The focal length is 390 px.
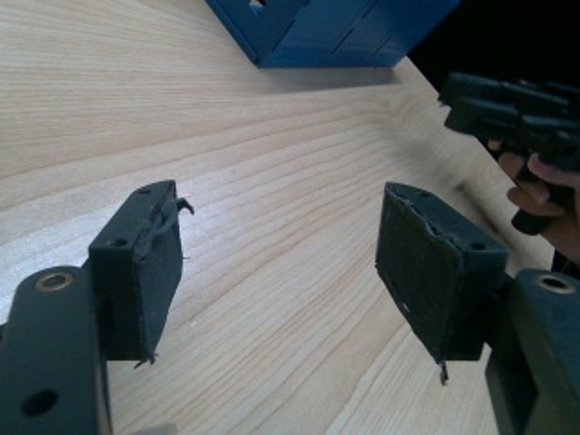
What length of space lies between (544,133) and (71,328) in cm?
30.9

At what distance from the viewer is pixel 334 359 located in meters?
0.17

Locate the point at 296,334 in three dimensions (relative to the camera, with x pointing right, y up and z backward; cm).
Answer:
(0.2, -5.0, -17.0)

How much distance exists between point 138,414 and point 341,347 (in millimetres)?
96

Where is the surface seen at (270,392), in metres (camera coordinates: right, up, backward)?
(-0.007, -0.066, -0.147)

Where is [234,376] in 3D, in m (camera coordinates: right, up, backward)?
(-0.020, -0.058, -0.142)

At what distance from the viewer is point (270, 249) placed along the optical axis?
18.8 centimetres

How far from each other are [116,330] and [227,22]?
257mm

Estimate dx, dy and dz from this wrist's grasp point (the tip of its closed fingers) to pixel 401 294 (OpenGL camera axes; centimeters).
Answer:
(3.3, -2.4, 0.6)

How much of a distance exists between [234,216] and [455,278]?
0.396 feet

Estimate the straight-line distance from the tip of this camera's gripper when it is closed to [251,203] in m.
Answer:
0.09

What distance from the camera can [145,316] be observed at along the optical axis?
0.258 feet

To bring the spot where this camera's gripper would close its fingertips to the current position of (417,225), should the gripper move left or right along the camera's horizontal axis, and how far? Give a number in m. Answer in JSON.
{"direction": "right", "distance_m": 0.033}

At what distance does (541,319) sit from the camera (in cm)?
6.5

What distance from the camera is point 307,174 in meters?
0.24

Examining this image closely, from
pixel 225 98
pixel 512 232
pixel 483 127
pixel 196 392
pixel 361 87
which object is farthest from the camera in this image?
pixel 512 232

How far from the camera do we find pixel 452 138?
45.9 cm

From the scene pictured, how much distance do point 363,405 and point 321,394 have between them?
0.075 feet

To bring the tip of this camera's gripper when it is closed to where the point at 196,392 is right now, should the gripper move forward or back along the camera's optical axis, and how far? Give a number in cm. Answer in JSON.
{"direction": "forward", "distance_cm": 2.2}

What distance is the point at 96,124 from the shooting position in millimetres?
163

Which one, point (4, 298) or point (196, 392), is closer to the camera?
point (4, 298)

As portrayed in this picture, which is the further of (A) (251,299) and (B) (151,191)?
(A) (251,299)

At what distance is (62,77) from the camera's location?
165 mm

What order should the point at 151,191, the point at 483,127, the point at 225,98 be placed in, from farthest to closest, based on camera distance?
the point at 483,127 → the point at 225,98 → the point at 151,191

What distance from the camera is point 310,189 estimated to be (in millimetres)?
234

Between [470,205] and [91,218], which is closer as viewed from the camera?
[91,218]

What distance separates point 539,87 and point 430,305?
0.32 m
